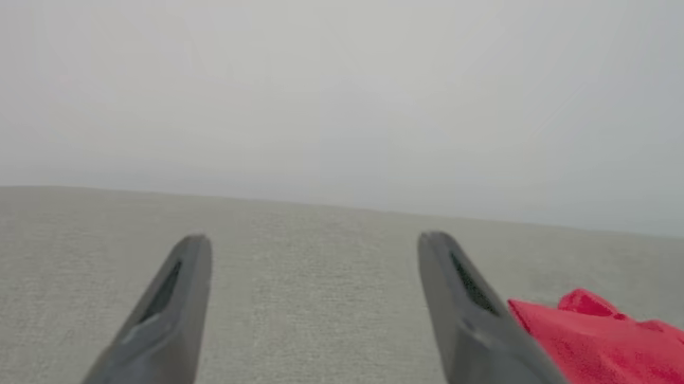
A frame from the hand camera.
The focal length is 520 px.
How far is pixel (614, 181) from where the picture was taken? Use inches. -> The estimated depth of pixel (614, 181) from the camera is 29.4 inches.
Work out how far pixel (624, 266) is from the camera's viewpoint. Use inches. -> Seen from the camera, pixel (624, 266) lies at a depth of 19.3 inches.
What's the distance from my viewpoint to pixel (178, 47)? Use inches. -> Pixel (178, 47) sits 21.0 inches from the camera.
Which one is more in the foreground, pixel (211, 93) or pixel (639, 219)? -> In this photo, of pixel (211, 93) and pixel (639, 219), the one closer to the camera is pixel (211, 93).
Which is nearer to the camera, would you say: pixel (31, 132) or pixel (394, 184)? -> Of pixel (31, 132) and pixel (394, 184), nearest the camera position is pixel (31, 132).
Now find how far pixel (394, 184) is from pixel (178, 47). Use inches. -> distance from pixel (178, 47) to pixel (394, 184) is roughly 12.3 inches
